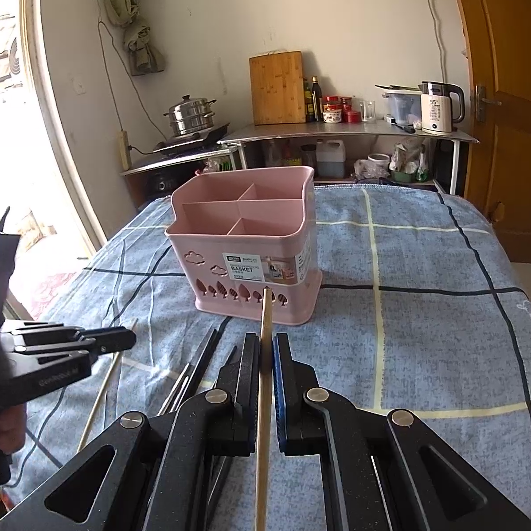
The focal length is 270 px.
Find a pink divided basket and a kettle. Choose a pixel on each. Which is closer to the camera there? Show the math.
Pink divided basket: at (273, 245), depth ≈ 23.3 cm
Kettle: at (438, 121), depth ≈ 83.2 cm
Depths: 23.3 < 83.2
Closer to the camera: pink divided basket
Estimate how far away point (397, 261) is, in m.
0.328
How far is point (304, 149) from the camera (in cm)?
141.5
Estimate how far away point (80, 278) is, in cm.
45.0
